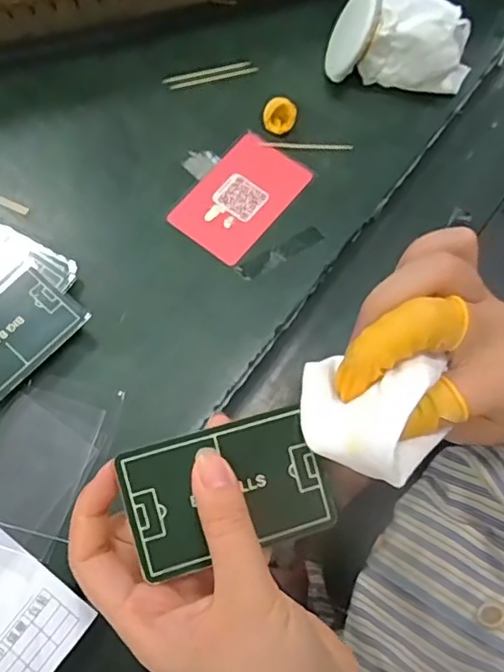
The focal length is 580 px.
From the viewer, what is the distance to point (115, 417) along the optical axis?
31.8 centimetres

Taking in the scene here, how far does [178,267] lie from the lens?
36.1 centimetres

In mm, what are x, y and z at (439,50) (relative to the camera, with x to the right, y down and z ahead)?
(109, -172, 402)

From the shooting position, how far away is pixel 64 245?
0.36 m

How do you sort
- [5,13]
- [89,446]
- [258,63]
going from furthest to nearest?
[258,63] → [5,13] → [89,446]

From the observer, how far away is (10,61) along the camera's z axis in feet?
1.33

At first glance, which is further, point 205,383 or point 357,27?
point 357,27

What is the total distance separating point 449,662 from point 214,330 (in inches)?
8.30

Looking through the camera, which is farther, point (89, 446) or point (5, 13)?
point (5, 13)

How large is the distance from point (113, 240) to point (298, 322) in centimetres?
12.6

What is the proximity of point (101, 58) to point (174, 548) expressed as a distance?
0.35 metres

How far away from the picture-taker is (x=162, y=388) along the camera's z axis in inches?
13.01

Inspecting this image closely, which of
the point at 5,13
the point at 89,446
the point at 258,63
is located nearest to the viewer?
the point at 89,446

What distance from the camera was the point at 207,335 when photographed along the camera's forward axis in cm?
34.8

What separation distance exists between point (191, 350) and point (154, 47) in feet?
0.75

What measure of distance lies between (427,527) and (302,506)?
13.2 centimetres

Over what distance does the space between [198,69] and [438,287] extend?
0.26 meters

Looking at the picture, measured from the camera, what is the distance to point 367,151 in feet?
1.37

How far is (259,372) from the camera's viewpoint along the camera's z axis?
357 mm

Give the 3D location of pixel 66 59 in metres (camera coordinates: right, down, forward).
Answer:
(-0.134, -0.191, 0.414)

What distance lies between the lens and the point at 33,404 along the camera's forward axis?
0.32 m

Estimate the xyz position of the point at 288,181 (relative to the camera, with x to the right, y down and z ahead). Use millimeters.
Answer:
(19, -95, 394)
